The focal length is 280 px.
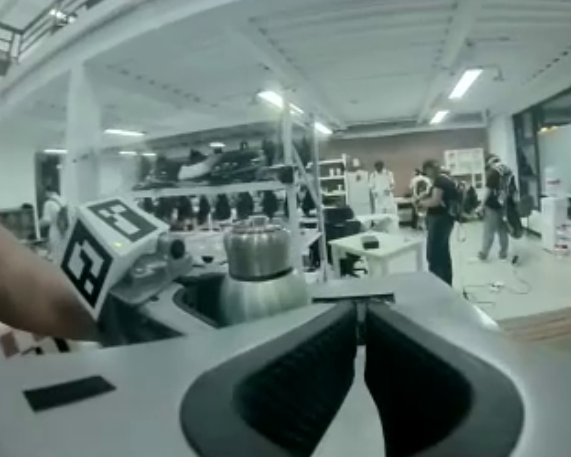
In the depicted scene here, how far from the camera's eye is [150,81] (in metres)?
3.653

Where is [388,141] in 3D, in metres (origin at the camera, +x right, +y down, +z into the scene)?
(1.945, -1.642, 4.827)

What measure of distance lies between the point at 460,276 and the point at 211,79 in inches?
177.11

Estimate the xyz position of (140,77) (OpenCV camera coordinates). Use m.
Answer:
(-2.152, -1.976, 3.478)

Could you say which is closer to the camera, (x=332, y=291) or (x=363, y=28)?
(x=332, y=291)

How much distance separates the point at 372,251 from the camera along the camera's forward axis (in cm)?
252.9

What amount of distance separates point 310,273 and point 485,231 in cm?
296.2

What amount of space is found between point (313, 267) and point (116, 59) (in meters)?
2.780

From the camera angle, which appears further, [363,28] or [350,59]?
[350,59]

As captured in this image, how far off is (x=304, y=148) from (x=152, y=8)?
5.838ft

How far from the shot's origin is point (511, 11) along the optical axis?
1.511 metres

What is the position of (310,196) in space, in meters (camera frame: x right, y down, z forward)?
(0.210, -0.275, 2.417)

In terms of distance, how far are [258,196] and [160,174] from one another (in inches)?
33.97

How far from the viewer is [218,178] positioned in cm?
194.9

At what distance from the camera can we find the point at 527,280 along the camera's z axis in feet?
8.424

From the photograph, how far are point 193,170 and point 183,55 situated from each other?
1.870 meters

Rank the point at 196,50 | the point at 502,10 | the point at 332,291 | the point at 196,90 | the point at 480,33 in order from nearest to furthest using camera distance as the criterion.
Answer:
the point at 332,291, the point at 502,10, the point at 480,33, the point at 196,50, the point at 196,90

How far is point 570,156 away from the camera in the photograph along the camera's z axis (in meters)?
2.887

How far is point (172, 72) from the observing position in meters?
3.407

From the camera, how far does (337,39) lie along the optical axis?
2.519 meters

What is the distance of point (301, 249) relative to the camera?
1.843 meters

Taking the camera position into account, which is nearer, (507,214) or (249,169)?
(249,169)

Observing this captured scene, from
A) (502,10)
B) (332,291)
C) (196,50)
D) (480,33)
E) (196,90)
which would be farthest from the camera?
(196,90)
